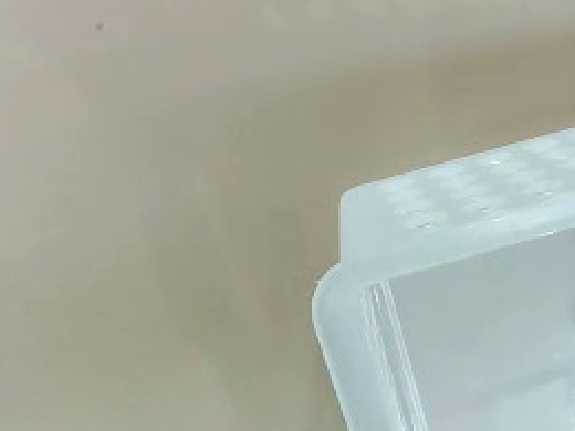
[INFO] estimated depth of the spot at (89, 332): 25.2 centimeters
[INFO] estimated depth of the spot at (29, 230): 24.3 centimeters
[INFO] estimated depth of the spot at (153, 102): 22.8 centimeters
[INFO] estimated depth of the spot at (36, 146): 23.5 centimeters
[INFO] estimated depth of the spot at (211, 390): 25.5 centimeters
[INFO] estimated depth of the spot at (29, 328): 25.4 centimeters
